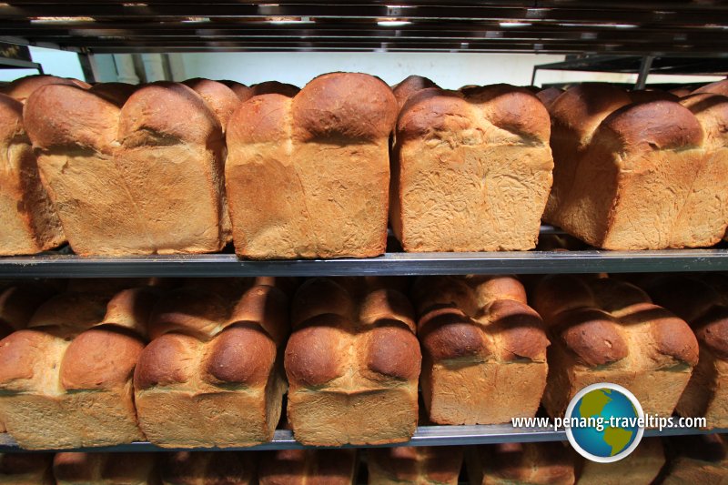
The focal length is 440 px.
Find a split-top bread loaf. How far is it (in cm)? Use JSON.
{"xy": [131, 167], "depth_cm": 32.1}
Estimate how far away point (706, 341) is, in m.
0.395
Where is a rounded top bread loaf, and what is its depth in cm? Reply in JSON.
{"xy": [608, 322], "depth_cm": 37.9}
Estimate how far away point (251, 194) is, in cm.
32.3
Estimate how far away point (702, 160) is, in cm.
33.4
